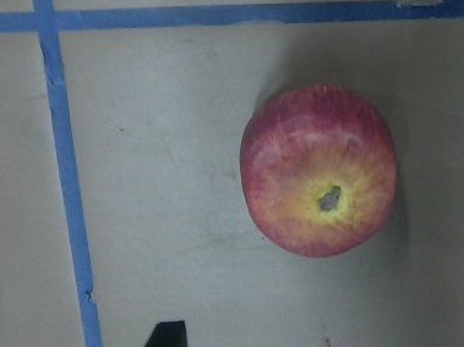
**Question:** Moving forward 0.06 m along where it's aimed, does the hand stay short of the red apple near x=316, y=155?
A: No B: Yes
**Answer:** B

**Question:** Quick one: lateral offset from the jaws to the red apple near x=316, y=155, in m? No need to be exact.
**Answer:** left: 0.01 m

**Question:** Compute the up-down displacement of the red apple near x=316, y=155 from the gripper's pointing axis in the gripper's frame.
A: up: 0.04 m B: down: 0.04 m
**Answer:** A

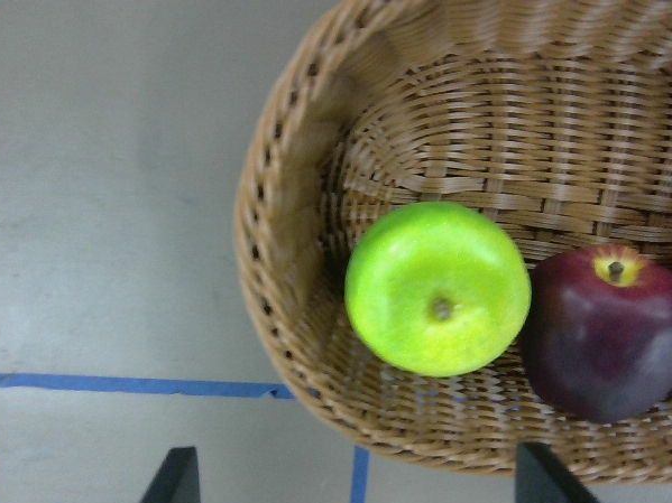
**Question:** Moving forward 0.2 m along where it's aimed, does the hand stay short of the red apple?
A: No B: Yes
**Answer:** A

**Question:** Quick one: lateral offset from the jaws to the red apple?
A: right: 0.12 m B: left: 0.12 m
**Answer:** A

